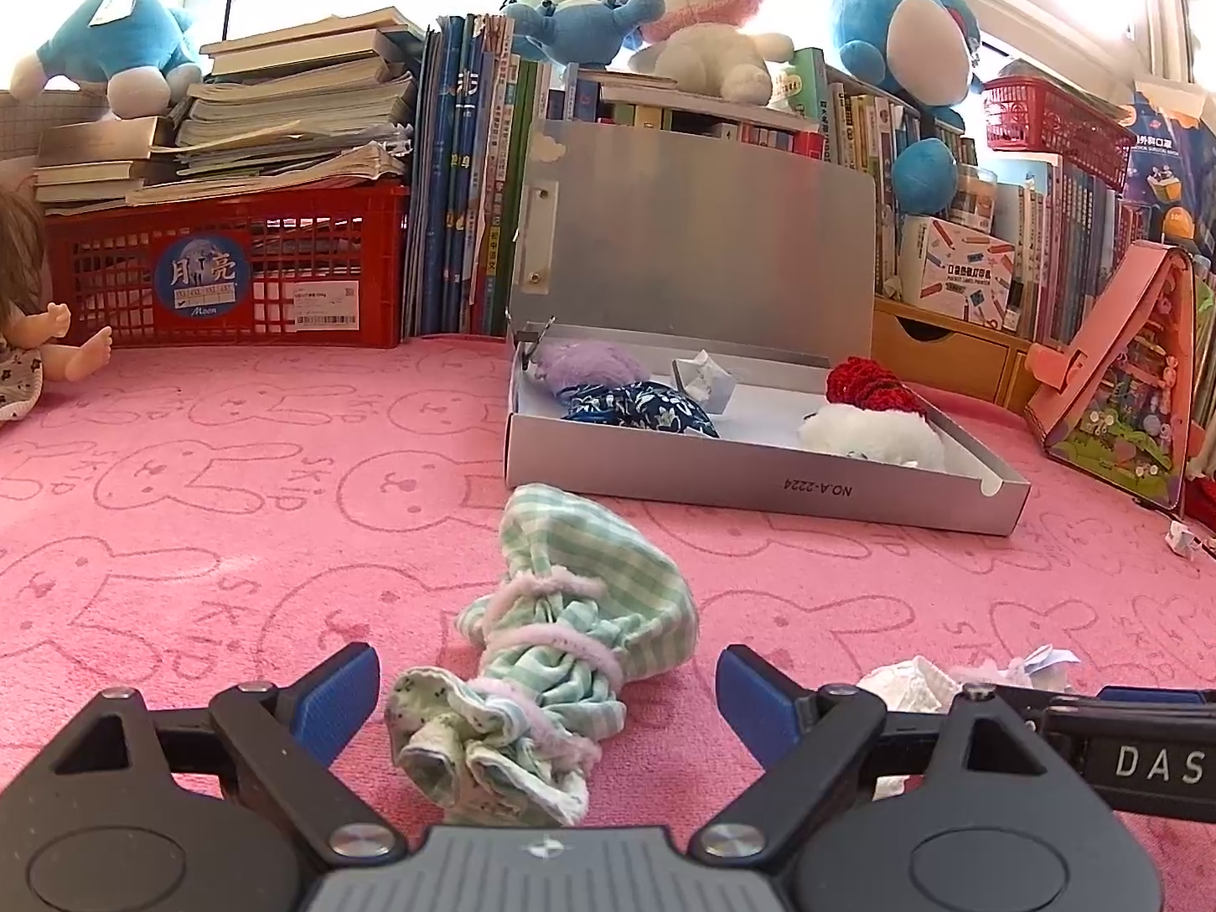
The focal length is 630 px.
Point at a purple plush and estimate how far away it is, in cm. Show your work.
Position in the image: (566, 365)
Edge pixels: (536, 369), (634, 358)
Apparent span = √((634 - 536)² + (369 - 358)²) = 99 px
Real span ≈ 6.2 cm
Distance = focal length · real span / apparent span = 630 · 6.2 / 99 = 39.5 cm
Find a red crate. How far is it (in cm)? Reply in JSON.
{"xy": [277, 266], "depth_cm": 47.2}
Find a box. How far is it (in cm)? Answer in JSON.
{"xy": [952, 270], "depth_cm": 49.2}
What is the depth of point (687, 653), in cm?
15.9
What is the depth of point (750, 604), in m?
0.22
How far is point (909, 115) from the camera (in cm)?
47.5
